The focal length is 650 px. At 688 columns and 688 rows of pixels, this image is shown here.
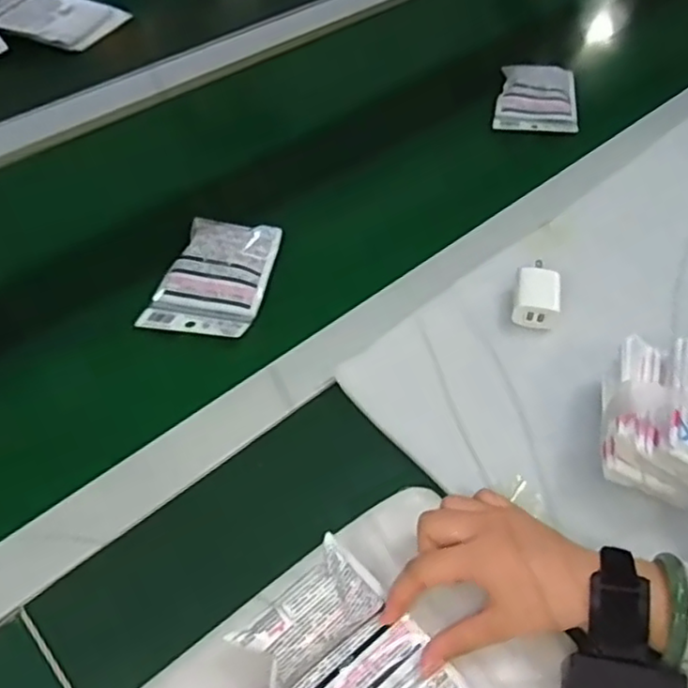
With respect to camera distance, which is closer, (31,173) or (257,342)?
(257,342)

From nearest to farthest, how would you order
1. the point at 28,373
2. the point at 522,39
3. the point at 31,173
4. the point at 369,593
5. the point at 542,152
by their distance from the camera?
the point at 369,593 → the point at 28,373 → the point at 542,152 → the point at 31,173 → the point at 522,39

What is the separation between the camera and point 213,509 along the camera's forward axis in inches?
18.91

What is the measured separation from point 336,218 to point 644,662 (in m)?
0.604

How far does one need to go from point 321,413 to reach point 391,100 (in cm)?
43.1

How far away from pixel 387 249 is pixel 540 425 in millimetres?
367

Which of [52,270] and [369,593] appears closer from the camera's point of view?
[369,593]

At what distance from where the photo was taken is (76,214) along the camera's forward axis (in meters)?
0.830

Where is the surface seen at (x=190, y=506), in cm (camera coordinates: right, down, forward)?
(-10.5, 11.6, 47.7)

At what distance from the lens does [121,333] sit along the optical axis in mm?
602

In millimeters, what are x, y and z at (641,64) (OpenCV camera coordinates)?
(813, -760, 1687)

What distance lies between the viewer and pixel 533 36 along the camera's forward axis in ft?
4.578

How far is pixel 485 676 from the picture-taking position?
39.6 cm

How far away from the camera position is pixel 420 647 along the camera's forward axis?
409mm

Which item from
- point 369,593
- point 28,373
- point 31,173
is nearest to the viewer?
point 369,593

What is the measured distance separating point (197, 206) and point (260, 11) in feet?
1.182

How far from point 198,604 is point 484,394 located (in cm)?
26.1

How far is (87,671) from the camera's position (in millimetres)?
430

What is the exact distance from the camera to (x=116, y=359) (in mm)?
604

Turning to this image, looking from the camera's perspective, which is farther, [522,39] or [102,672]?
[522,39]

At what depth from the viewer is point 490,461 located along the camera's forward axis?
1.588ft

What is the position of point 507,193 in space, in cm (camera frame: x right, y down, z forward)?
(18.6, -16.8, 71.5)

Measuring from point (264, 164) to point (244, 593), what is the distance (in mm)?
544
